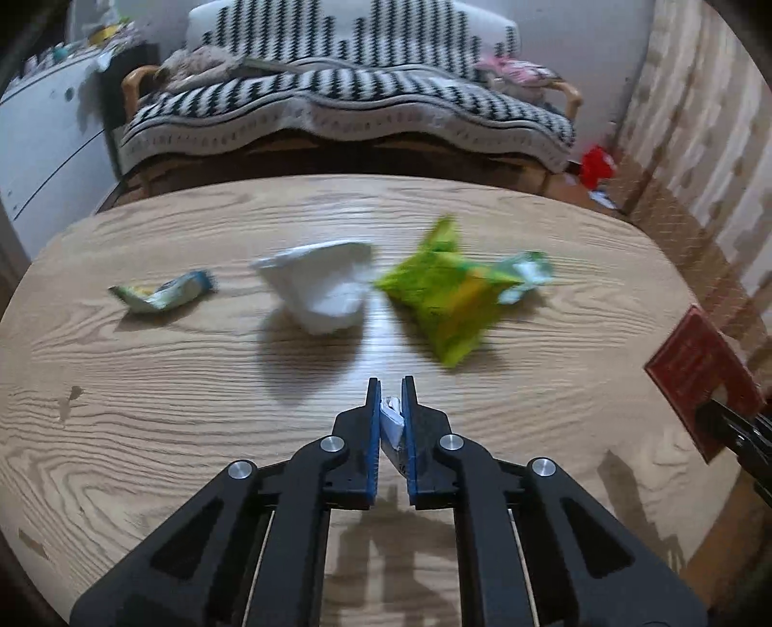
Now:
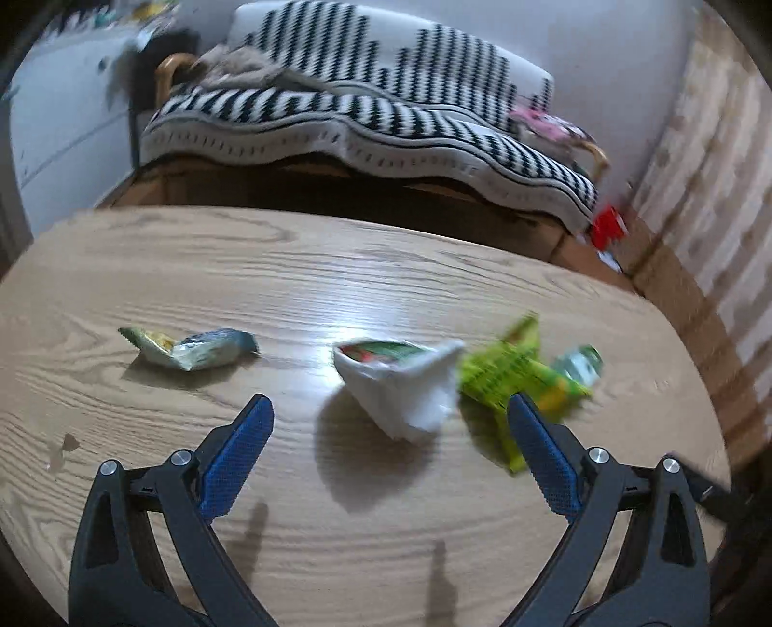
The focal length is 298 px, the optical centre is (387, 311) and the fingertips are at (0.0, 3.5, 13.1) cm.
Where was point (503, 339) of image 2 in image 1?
[423, 243]
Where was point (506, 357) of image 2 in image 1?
[422, 255]
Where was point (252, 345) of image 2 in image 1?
[210, 280]
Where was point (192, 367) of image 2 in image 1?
[165, 306]
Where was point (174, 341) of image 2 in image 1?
[153, 291]
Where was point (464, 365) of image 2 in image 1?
[397, 272]
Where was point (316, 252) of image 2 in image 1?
[272, 205]
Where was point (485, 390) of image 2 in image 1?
[407, 288]
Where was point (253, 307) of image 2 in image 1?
[217, 256]
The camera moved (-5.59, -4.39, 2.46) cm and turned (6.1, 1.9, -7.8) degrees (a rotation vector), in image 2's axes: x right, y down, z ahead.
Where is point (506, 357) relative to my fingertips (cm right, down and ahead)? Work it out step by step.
Match in image 1: (422, 255)
Lens distortion: too large to triangulate
Depth ~ 18.2 cm
Right of the camera ~ 7.8 cm
Down from the camera ~ 3.0 cm
Offset = (right, down, depth) - fingertips = (7.8, 3.0, 18.2) - (0.0, 3.5, 13.1) = (7.8, -0.5, 5.1) cm
Between the fingers? no
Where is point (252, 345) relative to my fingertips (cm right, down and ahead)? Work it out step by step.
Match in image 1: (210, 280)
Lens distortion: too large to triangulate
Depth ~ 18.1 cm
Right of the camera ~ -8.9 cm
Down from the camera ~ 2.2 cm
Offset = (right, down, depth) - fingertips = (-8.9, 2.2, 18.1) - (0.0, 3.5, 13.1) = (-8.9, -1.3, 5.0) cm
Between the fingers? no
